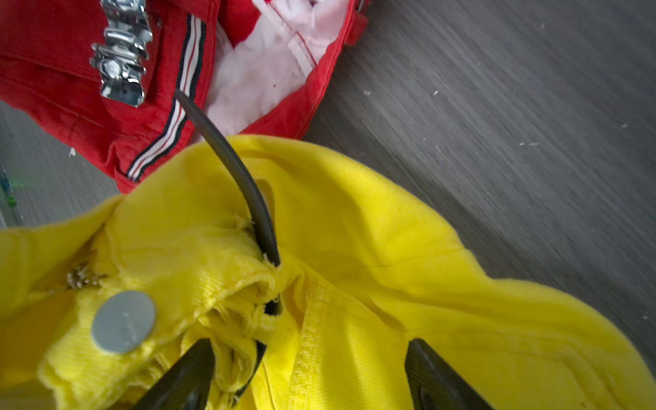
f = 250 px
distance camera point [120, 266]
Measure in mm. A rough figure will do.
91
Looking at this photo, what's the depth of point [217, 354] (mm)? A rough figure will do.
93
How far does the camera sit from point [203, 38] (mm)? A rough figure will do.
175
